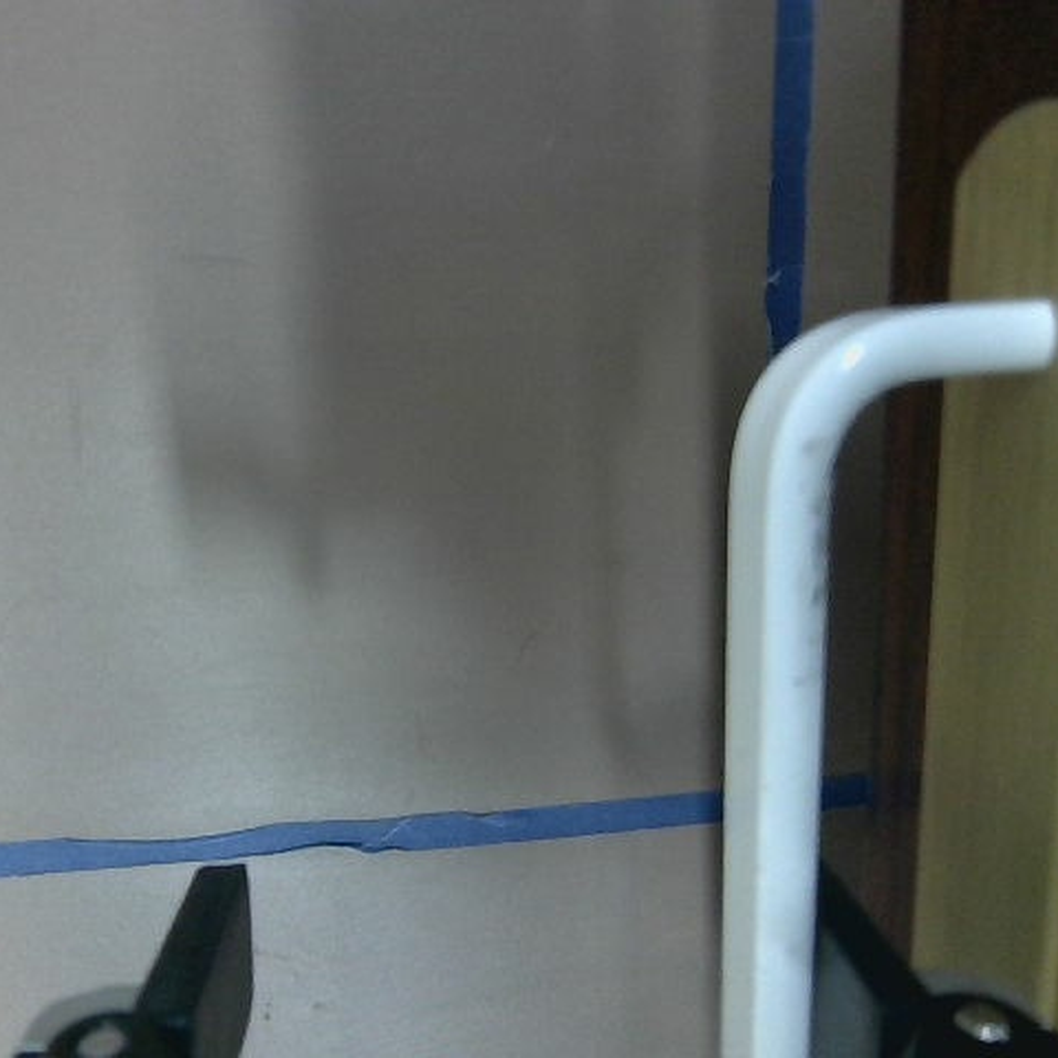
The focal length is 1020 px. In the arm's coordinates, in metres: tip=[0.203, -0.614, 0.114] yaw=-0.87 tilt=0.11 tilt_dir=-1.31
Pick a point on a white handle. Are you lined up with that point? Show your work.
White handle: pixel (803, 406)
Going straight down, the gripper lands at: (423, 675)
Error right in the image ≈ 0.044 m
Error up in the image ≈ 0.075 m
Image right, in the arm's axes = (cos(yaw), sin(yaw)) = (cos(-0.87), sin(-0.87)) = (0.645, -0.764)
Image up, in the arm's axes = (-sin(yaw), cos(yaw)) = (0.764, 0.645)
Move = error right * image right + error up * image up = 0.044 * (0.645, -0.764) + 0.075 * (0.764, 0.645) = (0.086, 0.015) m
Target = tip + move = (0.203, -0.614) + (0.086, 0.015) = (0.289, -0.599) m
Distance to move = sqrt(0.086^2 + 0.015^2) = 0.087 m
Lined up (within 0.02 m)? 0.087 >= 0.02, so no
